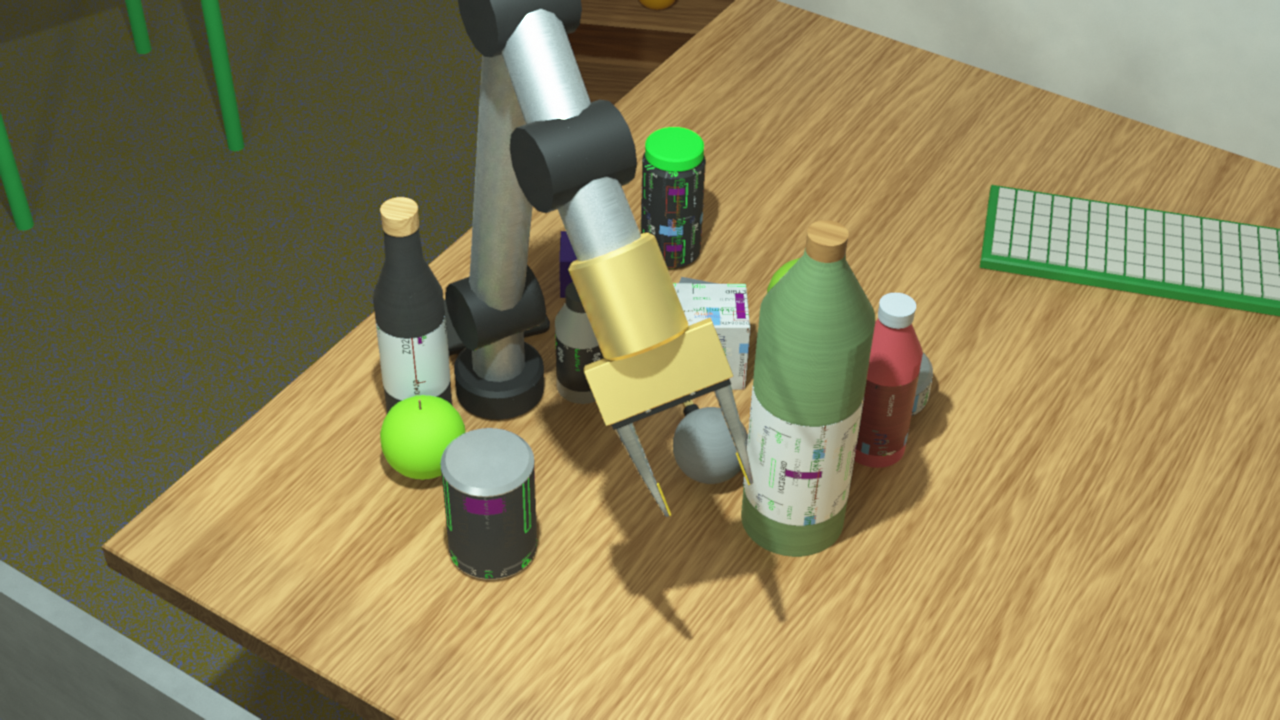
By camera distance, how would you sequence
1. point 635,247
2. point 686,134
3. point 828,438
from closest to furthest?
point 635,247 < point 828,438 < point 686,134

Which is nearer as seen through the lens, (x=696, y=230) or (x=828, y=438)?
(x=828, y=438)

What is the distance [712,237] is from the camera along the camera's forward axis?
1668mm

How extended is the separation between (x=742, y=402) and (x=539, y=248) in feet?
0.968

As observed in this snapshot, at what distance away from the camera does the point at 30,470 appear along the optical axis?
2257mm

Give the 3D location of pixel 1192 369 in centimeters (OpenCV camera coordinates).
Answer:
(52.4, 0.9, 153.6)

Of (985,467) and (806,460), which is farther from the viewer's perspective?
(985,467)

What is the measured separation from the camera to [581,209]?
1118 millimetres

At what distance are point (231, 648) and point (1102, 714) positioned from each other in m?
1.182

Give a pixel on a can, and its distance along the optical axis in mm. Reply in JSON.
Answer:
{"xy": [490, 503], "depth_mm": 1265}

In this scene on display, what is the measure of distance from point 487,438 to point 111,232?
1.561m

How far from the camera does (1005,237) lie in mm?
1650

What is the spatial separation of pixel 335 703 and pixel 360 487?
67.0 cm

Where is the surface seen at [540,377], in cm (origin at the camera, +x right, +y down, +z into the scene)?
(-9.0, 1.6, 146.6)

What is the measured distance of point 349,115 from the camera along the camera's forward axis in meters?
2.902

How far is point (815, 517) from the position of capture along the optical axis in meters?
1.326

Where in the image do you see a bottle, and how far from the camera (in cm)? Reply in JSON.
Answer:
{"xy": [409, 312], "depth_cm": 135.8}

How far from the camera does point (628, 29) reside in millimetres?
2618

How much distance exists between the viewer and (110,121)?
287.4cm
